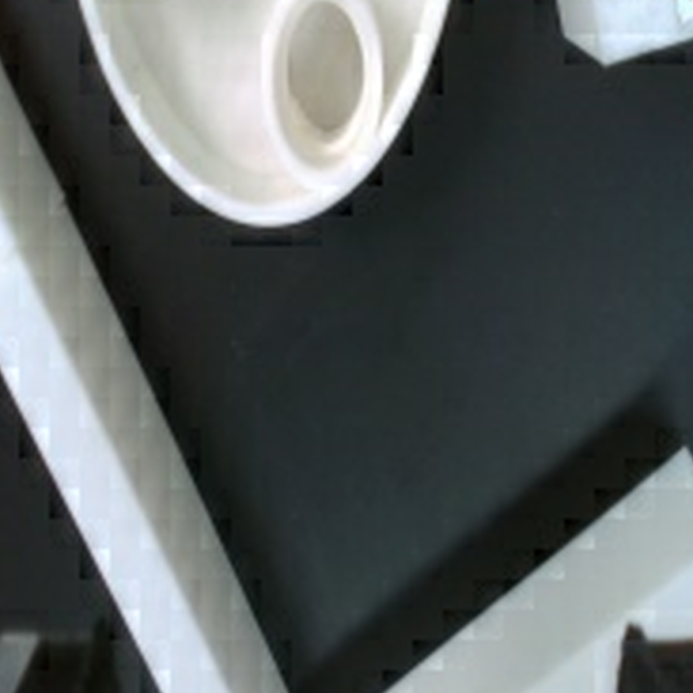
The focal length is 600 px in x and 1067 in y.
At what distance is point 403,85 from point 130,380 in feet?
0.356

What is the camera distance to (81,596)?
9.13 inches

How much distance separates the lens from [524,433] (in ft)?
0.680

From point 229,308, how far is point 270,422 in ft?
0.090

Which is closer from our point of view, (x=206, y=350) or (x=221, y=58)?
(x=221, y=58)

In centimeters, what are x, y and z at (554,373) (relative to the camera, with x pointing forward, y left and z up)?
(20.2, -6.9, -0.5)

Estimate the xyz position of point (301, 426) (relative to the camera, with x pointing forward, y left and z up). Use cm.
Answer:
(21.1, 1.6, -1.6)

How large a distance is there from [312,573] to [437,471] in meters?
0.052

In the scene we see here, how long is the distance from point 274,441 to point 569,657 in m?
0.105

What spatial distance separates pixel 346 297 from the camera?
0.656 ft

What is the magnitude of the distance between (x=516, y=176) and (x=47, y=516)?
183 mm

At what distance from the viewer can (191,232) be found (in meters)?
0.197

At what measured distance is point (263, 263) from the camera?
0.199m

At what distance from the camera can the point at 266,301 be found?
201 mm

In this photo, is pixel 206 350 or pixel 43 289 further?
pixel 206 350

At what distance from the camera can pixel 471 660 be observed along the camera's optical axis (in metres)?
0.213

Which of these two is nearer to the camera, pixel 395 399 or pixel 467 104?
pixel 467 104

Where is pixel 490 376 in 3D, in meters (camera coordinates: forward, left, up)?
(0.204, -0.049, -0.006)

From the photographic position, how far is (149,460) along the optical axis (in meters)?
0.197

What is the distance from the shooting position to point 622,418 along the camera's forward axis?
0.671ft

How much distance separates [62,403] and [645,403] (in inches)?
7.37
